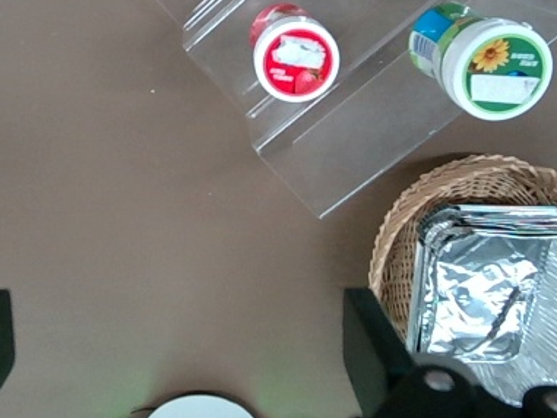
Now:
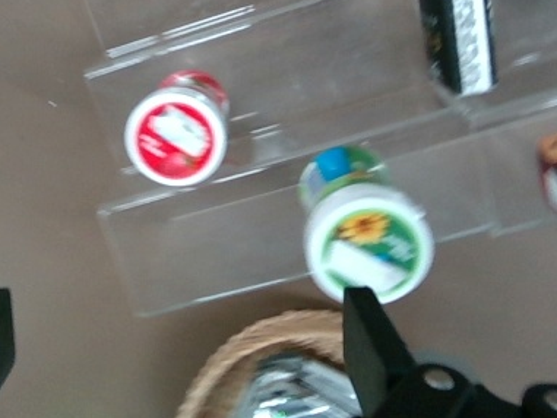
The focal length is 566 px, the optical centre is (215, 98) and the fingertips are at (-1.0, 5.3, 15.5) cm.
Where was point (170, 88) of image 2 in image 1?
[272, 24]
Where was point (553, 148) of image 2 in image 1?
out of view
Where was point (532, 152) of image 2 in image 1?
out of view
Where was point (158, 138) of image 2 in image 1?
[285, 66]
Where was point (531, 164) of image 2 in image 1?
out of view
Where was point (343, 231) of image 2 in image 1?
[474, 66]
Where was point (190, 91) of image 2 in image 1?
[291, 18]
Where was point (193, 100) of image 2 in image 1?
[299, 23]
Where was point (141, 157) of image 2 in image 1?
[276, 88]
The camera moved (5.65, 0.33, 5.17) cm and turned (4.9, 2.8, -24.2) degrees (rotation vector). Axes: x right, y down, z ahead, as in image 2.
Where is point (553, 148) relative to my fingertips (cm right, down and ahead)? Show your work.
Match in image 1: out of view, so can't triangulate
Estimated depth ~ 30.8 cm
Right of the camera ~ 18.6 cm
Down from the camera ~ 2.7 cm
Offset = (right, down, depth) - fingertips = (18.6, 2.7, 30.8) - (-1.0, 5.3, 15.5) = (19.6, -2.6, 15.3) cm
Between the fingers? no
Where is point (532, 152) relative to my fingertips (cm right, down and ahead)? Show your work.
Match in image 1: out of view, so can't triangulate
Estimated depth ~ 32.4 cm
Right of the camera ~ 18.4 cm
Down from the camera ~ 3.1 cm
Offset = (right, down, depth) - fingertips = (18.4, 3.1, 32.4) - (-1.0, 5.3, 15.5) = (19.4, -2.2, 16.9) cm
Between the fingers? no
